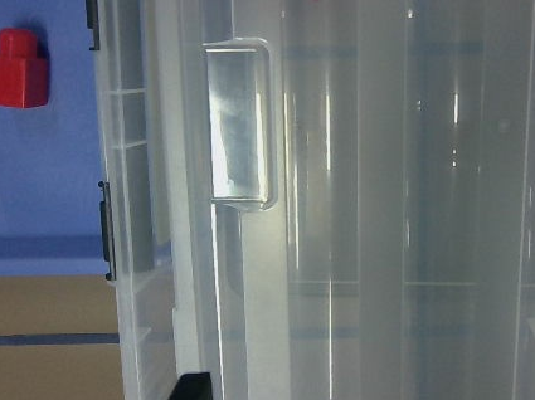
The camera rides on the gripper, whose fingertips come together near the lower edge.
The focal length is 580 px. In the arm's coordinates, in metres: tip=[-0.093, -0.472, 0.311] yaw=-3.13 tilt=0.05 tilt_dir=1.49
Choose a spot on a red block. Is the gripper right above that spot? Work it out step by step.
Red block: at (15, 69)
Going straight down, the gripper lands at: (361, 183)
Error right in the image ≈ -0.252 m
Error up in the image ≈ 0.095 m
Image right, in the arm's axes = (cos(yaw), sin(yaw)) = (cos(-3.13), sin(-3.13)) = (-1.000, -0.012)
Image up, in the arm's axes = (-sin(yaw), cos(yaw)) = (0.012, -1.000)
Move = error right × image right + error up × image up = -0.252 × (-1.000, -0.012) + 0.095 × (0.012, -1.000) = (0.253, -0.092) m
Target = tip + move = (-0.093, -0.472) + (0.253, -0.092) = (0.160, -0.564) m
Distance to move = √(0.253² + (-0.092)²) = 0.269 m
Lined up (within 0.02 m)? 0.269 ≥ 0.02, so no
